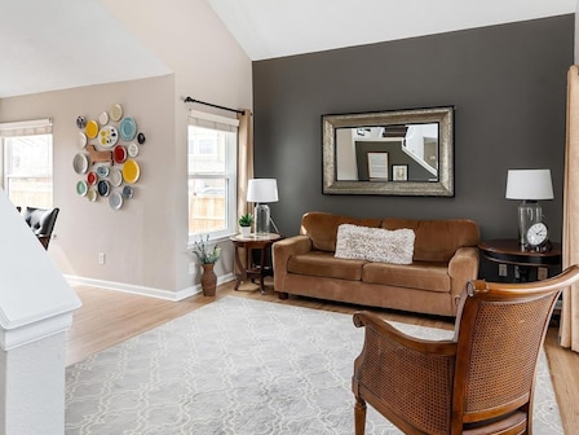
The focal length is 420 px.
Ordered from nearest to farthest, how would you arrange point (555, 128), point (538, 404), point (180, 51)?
1. point (538, 404)
2. point (555, 128)
3. point (180, 51)

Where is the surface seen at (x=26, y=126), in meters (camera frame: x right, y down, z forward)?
(-3.29, -1.15, 5.66)

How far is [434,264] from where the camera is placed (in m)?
4.01

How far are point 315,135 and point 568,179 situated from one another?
285cm

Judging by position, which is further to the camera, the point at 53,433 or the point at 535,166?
the point at 535,166

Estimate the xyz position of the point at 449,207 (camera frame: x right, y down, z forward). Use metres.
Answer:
(1.70, -0.10, 4.31)

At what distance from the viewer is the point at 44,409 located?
1052 millimetres

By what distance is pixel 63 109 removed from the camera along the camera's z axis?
17.4 ft

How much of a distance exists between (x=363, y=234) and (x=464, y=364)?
2987mm

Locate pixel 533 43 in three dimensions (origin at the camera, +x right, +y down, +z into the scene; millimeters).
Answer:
(2352, -1678, 3823)

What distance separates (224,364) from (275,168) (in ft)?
9.73

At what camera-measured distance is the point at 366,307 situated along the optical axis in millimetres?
4223

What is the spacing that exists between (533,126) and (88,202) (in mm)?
4906

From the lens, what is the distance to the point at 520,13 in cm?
380

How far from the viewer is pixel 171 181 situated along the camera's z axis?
14.9 ft

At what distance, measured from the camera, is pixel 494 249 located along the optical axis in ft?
11.1

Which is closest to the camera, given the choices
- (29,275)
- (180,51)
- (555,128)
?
(29,275)

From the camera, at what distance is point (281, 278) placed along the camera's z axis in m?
4.48

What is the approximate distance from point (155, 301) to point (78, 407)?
2.13 metres

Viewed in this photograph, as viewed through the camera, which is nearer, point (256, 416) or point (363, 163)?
point (256, 416)

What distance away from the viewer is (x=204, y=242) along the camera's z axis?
16.0 ft

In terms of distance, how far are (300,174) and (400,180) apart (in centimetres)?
129

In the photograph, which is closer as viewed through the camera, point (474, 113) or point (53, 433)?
point (53, 433)
